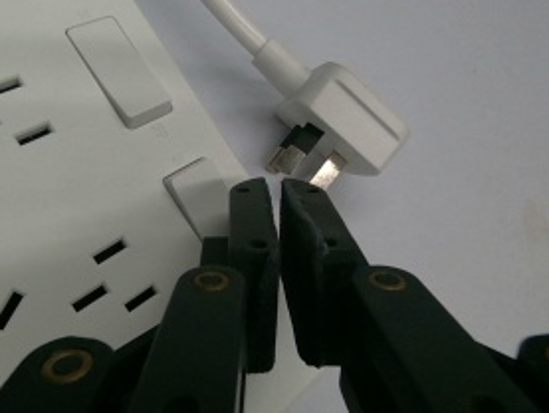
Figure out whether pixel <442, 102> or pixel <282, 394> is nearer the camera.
pixel <282, 394>
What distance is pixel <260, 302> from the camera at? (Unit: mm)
76
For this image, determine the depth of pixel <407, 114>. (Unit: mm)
192
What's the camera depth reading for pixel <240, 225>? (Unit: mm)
84
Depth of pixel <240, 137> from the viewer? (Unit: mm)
149
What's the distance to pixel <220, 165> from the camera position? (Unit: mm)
113
